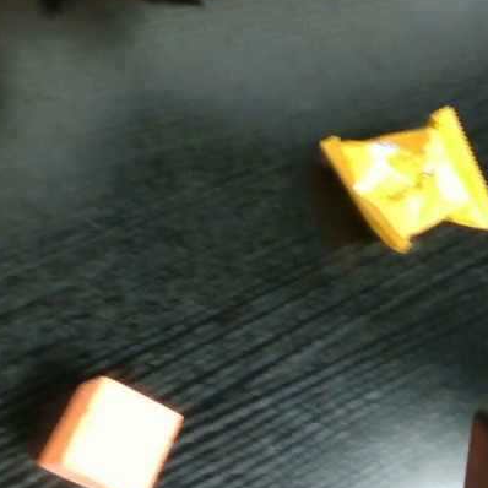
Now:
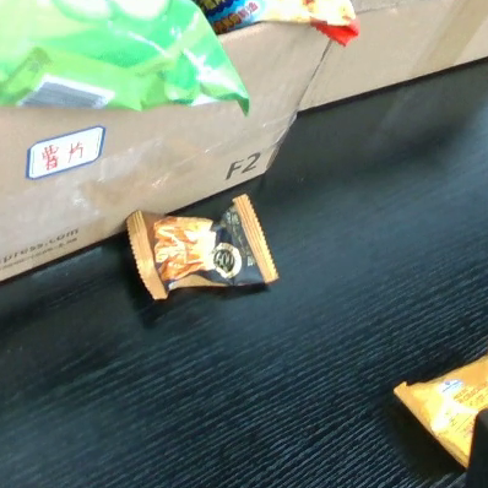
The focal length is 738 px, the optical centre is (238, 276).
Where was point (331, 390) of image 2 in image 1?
[254, 132]
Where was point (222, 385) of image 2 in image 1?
[130, 98]
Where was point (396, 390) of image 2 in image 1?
[324, 144]
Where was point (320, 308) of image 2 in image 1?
[259, 40]
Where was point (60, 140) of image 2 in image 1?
out of view
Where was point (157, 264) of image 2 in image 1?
out of view
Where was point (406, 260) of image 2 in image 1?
[364, 12]
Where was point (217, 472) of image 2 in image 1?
[110, 190]
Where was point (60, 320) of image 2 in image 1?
out of view
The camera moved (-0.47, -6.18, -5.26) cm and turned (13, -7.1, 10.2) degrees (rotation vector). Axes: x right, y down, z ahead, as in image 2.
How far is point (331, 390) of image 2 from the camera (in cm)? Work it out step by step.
Match in image 1: (254, 132)
Lens distortion: small
Corrected for the turn = (254, 132) rotated by (-13, 7.1, -10.2) degrees = (334, 291)
Shift in y = 291 - 390 = -99 px
Pixels from centre = 291 - 276 = 15 px
Depth = (focal length * move down - pixels from centre * move ahead) / shift = (738 * (-6.18) - 15 * (-5.26)) / (-99) = (-4560.84 - (-78.9)) / (-99) = -4481.94 / (-99) = 45.3 cm
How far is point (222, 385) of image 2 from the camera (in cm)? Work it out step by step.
Match in image 1: (130, 98)
Lens distortion: small
Corrected for the turn = (130, 98) rotated by (-13, 7.1, -10.2) degrees = (210, 282)
Shift in y = 282 - 385 = -103 px
Pixels from centre = 282 - 276 = 6 px
Depth = (focal length * move down - pixels from centre * move ahead) / shift = (738 * (-6.18) - 6 * (-5.26)) / (-103) = (-4560.84 - (-31.56)) / (-103) = -4529.28 / (-103) = 44.0 cm
